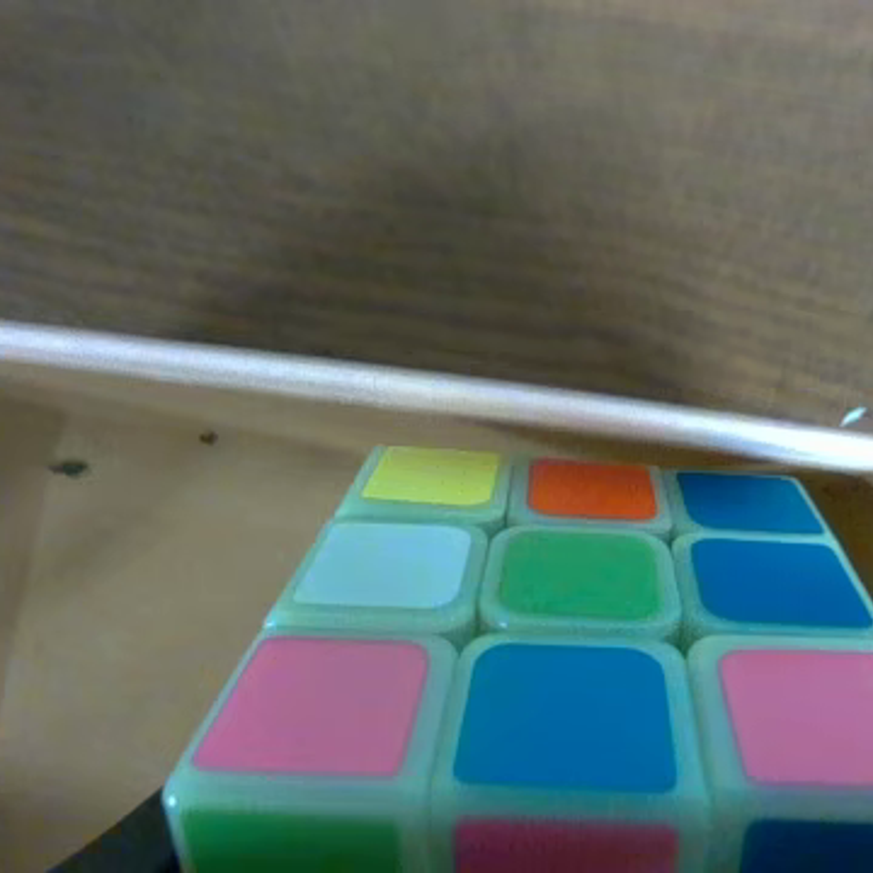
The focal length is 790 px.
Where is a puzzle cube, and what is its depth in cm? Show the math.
Pixel: (297, 786)
Opposite edges: (187, 749), (431, 760)
Apparent span = sqrt((431 - 187)^2 + (760 - 749)^2) = 244 px
Actual span ≈ 1.9 cm
Distance = focal length * actual span / apparent span = 790 * 1.9 / 244 = 6.2 cm
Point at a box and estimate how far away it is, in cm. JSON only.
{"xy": [59, 488], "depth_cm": 20.5}
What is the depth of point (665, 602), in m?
0.078
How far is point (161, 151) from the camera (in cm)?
21.9
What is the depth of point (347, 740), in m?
0.061
